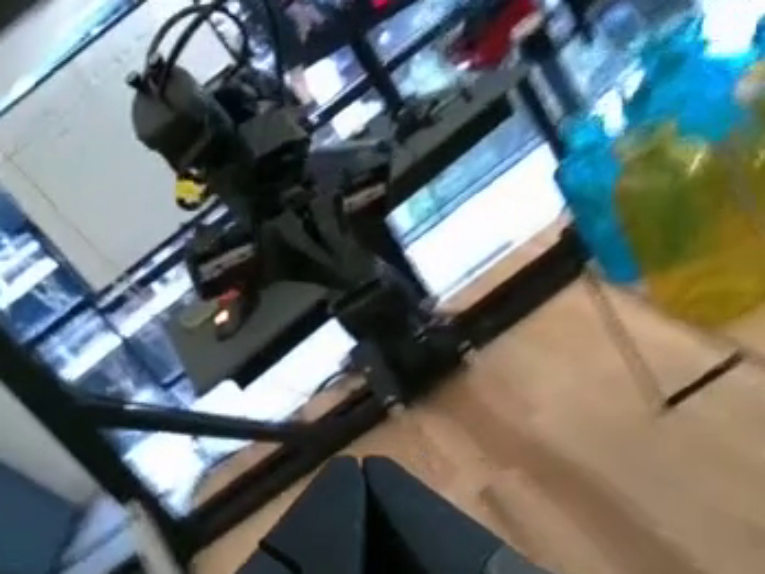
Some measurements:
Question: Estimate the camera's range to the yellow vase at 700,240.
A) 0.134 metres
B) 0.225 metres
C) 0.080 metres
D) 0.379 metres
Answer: D

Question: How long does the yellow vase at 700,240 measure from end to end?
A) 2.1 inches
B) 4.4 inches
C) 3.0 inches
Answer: B

